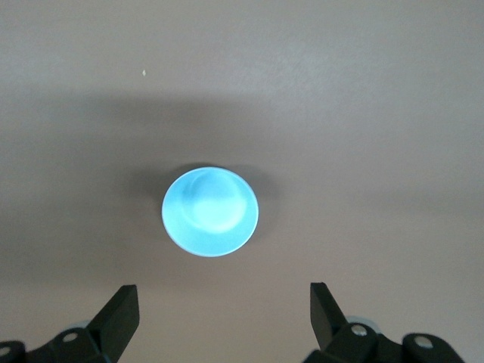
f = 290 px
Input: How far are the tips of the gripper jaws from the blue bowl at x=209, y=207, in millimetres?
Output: 244 millimetres
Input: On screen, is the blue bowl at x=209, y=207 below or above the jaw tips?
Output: above
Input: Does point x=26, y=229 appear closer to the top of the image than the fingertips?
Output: yes
